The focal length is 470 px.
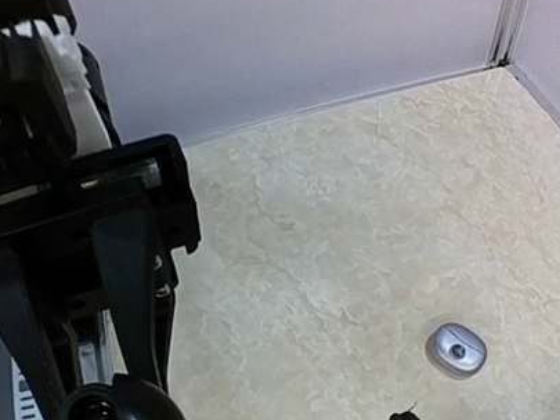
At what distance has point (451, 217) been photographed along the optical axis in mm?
568

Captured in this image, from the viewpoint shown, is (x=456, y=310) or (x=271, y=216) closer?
(x=456, y=310)

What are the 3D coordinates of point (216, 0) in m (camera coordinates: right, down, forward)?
(-0.077, -0.263, 0.550)

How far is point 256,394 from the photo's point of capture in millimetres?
455

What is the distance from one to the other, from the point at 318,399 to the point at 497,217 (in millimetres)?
320

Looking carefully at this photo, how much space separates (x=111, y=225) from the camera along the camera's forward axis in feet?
0.47

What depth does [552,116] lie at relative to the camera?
685 millimetres

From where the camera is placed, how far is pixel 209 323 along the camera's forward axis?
50.3 cm

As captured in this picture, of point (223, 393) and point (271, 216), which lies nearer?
point (223, 393)

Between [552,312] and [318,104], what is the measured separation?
1.516 feet

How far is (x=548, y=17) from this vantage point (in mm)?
639

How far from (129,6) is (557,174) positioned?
2.029ft

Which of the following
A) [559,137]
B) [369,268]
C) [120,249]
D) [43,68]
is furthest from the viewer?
[559,137]

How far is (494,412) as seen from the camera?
16.70 inches

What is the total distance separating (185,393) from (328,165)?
34.3 centimetres

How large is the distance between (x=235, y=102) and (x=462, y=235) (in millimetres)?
374

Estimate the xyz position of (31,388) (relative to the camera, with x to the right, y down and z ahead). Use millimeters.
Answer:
(-74, 55, 121)

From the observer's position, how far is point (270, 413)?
0.44 metres

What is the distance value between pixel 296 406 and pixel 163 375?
33.1 centimetres

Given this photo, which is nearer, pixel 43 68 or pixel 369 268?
pixel 43 68

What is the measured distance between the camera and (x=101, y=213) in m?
0.15

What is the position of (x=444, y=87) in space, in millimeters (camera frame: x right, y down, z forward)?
(267, -194, 712)

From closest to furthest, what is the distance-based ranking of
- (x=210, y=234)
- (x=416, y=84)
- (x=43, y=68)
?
1. (x=43, y=68)
2. (x=210, y=234)
3. (x=416, y=84)
